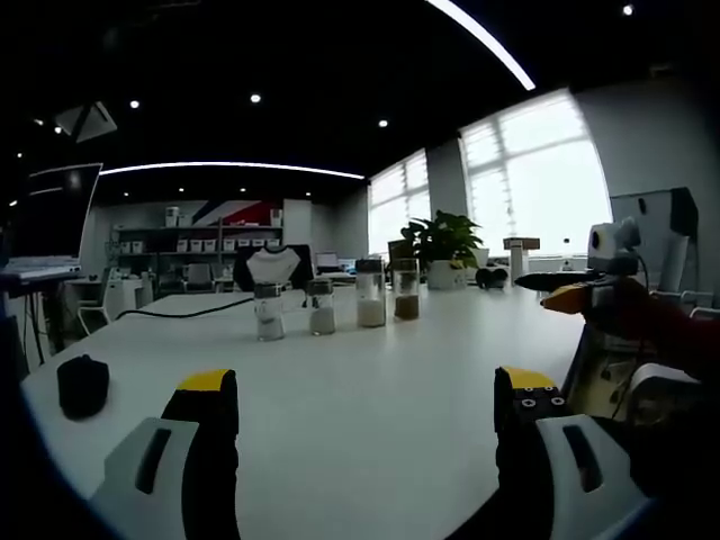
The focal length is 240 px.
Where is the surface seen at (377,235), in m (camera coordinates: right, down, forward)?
(0.191, -0.617, 4.398)

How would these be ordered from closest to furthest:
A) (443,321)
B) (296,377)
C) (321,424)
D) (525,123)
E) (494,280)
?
(321,424)
(296,377)
(443,321)
(494,280)
(525,123)

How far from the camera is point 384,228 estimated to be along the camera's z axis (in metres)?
4.21

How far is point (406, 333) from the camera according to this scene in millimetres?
376

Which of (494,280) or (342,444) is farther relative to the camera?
(494,280)

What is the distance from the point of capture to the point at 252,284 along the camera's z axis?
1.19 m

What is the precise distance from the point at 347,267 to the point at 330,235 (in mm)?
2214

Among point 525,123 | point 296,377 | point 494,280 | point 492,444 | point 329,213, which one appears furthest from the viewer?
point 329,213

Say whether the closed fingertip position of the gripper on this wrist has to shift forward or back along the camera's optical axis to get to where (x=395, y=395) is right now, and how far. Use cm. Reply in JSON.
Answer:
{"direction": "forward", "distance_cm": 5.7}

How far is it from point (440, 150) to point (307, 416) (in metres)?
3.46

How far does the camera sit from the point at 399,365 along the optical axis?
9.74 inches

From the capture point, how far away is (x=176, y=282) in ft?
10.42

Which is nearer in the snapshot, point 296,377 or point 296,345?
point 296,377

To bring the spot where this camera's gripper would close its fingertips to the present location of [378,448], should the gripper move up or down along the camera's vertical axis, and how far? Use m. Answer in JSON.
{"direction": "down", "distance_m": 0.059}

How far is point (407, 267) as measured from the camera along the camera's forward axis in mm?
469

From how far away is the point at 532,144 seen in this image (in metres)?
1.79

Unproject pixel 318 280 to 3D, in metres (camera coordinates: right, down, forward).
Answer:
(-0.079, 0.020, 0.382)

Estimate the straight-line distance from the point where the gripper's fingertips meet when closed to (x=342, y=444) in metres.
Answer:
0.06

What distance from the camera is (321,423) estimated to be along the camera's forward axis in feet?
0.46

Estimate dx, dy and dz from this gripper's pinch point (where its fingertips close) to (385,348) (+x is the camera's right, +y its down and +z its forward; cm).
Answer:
(2.7, 5.7, 18.3)

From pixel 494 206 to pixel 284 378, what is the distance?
274.8 cm

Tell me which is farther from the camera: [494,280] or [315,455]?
[494,280]

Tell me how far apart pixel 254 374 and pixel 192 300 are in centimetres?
72.3

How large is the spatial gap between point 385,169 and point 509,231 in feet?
8.52

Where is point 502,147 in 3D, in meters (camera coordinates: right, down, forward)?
(1.545, -1.380, 2.129)

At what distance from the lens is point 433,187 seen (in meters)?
3.10

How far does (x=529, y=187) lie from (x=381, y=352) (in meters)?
2.53
